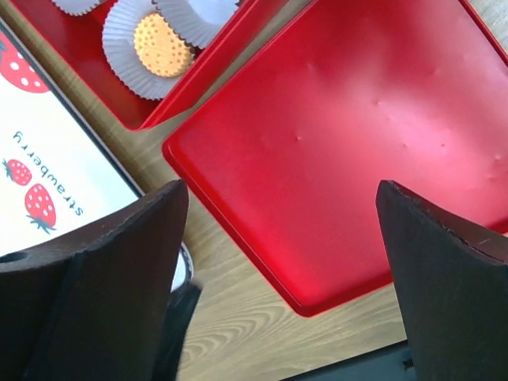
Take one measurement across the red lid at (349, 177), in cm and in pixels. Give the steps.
True size ~ 27.6 cm
Endpoints: (251, 259), (502, 51)
Size in the image = sqrt((502 - 251)**2 + (259 - 51)**2) = 326 px
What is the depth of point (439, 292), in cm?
9.6
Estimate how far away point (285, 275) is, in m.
0.379
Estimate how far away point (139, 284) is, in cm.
10.0
